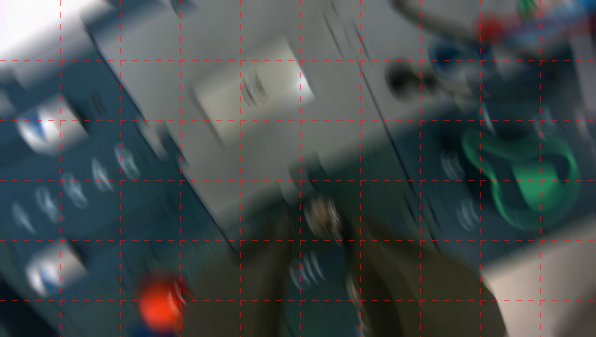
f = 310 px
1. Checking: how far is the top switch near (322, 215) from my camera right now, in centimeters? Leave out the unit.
15.9
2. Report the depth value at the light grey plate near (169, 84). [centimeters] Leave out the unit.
13.7
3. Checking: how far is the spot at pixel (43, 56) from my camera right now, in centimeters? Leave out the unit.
12.9
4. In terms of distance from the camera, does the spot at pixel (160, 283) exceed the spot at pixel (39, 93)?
yes
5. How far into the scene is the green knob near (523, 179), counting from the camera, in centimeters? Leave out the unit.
14.3
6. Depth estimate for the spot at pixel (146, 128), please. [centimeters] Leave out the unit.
14.1
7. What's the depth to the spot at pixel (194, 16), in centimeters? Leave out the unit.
13.0
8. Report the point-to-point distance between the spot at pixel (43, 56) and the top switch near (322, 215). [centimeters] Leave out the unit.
14.5
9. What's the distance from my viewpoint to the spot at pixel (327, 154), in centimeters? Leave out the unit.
15.3
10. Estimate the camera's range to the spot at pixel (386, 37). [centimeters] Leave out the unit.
13.9
